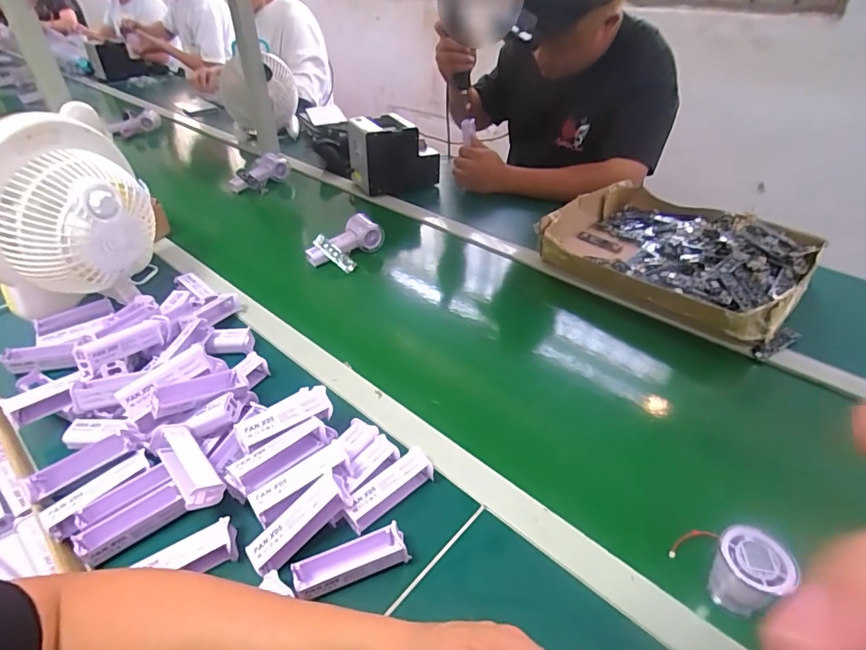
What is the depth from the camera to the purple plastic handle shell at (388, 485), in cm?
49.9
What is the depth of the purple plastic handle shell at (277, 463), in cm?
50.2
